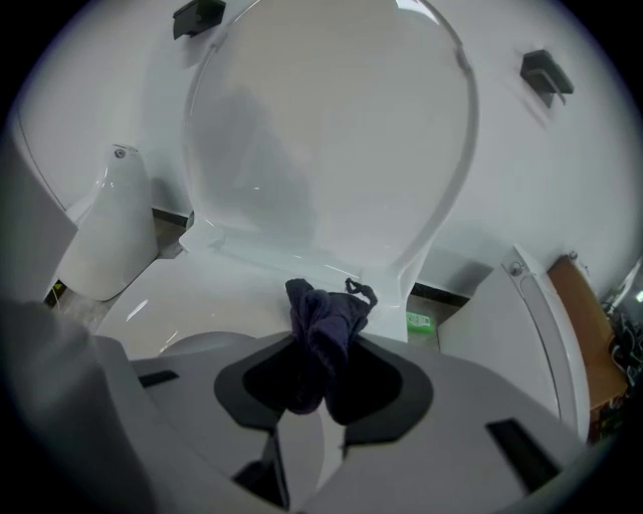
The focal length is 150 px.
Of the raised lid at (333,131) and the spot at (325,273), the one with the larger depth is the spot at (325,273).
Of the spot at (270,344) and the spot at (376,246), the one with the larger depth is the spot at (376,246).
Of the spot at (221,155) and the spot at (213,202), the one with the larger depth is the spot at (213,202).
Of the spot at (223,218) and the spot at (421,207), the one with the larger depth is the spot at (223,218).
